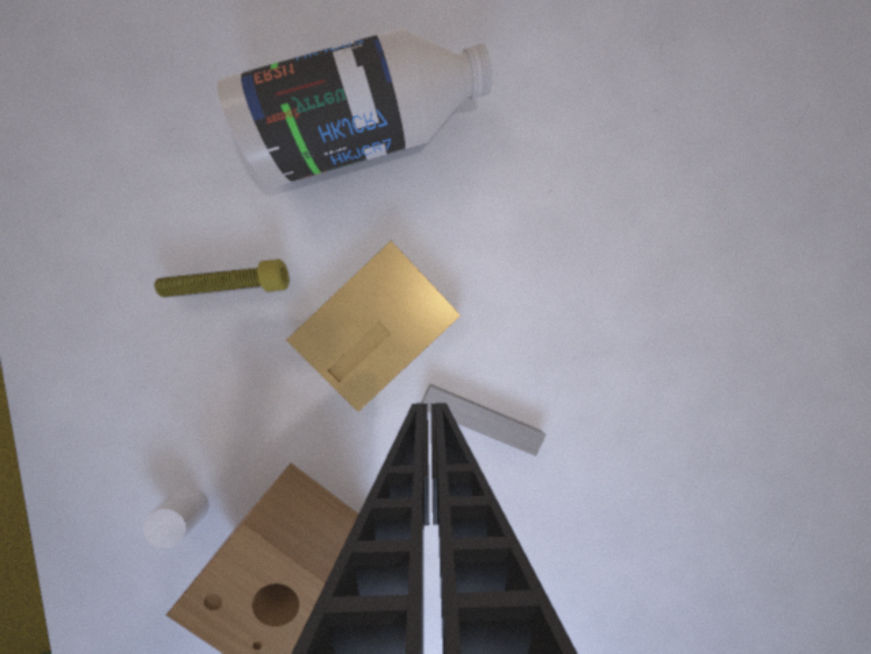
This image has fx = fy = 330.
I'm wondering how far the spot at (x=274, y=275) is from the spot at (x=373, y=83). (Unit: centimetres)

Approx. 14.8 cm.

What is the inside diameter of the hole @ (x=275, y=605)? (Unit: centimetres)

Approx. 3.0 cm.

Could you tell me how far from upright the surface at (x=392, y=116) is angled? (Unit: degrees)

Approx. 42°.

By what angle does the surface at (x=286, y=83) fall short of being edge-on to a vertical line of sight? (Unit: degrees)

Approx. 82°.

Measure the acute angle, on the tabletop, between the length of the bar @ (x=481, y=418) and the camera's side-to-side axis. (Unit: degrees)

Approx. 24°.

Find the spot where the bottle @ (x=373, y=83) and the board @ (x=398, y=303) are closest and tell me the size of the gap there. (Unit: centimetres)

Approx. 6.0 cm.

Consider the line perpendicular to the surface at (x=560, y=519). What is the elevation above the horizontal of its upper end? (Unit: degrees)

Approx. 90°.

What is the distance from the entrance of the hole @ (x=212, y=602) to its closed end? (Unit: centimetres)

Approx. 0.3 cm.

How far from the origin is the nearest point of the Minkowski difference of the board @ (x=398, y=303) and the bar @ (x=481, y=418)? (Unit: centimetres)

Approx. 2.6 cm.

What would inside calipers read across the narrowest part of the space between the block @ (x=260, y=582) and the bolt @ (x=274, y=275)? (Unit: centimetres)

Approx. 14.7 cm.

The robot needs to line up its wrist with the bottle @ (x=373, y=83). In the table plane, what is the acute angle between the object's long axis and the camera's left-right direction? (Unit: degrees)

Approx. 17°.

